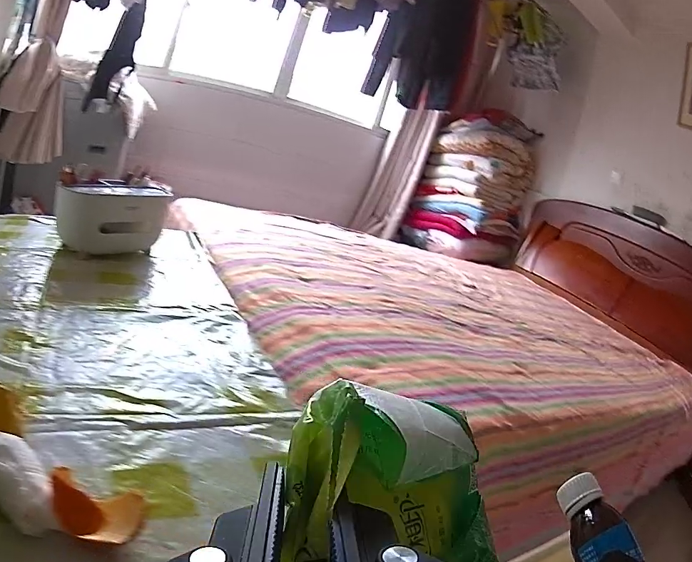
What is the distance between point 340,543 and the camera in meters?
0.07

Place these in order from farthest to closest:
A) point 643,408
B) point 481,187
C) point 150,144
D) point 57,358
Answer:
point 481,187 → point 150,144 → point 643,408 → point 57,358

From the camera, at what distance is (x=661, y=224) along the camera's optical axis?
1895 mm

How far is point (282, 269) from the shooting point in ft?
2.90

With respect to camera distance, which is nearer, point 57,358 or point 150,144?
point 57,358

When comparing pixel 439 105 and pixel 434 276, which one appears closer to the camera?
pixel 434 276

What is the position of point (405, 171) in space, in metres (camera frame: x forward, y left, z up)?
(2.955, -0.415, 0.763)

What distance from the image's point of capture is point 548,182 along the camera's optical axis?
8.574ft

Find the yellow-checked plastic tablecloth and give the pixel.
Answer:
[103, 334]

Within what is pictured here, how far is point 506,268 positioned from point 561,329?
57.27 inches

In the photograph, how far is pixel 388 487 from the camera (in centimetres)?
9.2

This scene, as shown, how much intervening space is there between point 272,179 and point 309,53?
0.91 metres

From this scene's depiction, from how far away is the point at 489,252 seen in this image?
8.786 ft

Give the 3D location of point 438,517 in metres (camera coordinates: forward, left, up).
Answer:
(0.098, -0.025, -0.059)

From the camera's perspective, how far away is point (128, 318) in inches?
19.15

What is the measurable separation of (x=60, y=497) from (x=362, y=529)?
8.05 inches

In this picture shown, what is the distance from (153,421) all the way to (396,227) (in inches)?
107.92

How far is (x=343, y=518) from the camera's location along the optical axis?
7.5 cm
